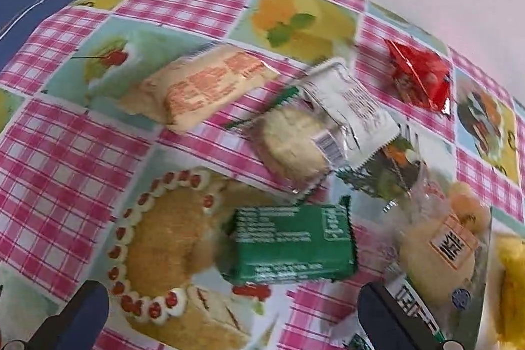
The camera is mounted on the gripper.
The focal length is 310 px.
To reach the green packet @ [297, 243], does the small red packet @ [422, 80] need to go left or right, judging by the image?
left
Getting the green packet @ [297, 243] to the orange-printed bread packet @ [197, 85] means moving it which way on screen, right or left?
left
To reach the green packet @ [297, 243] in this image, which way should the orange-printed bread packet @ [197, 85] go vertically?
down
